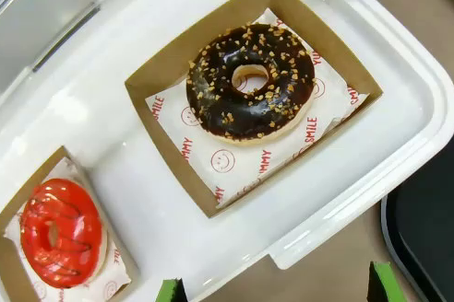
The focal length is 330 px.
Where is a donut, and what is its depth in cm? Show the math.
Position in the image: (238, 117)
Edges: (198, 119), (305, 48)
Size in the image = √((305 - 198)² + (119 - 48)²) = 128 px
True size ≈ 8.9 cm
Depth = focal length × true size / size in the image = 330 × 8.9 / 128 = 22.9 cm
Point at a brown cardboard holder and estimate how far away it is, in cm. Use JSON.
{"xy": [164, 71], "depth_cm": 24.9}
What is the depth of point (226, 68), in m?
0.23
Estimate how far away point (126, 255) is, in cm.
23.4
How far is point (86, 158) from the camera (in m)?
0.27
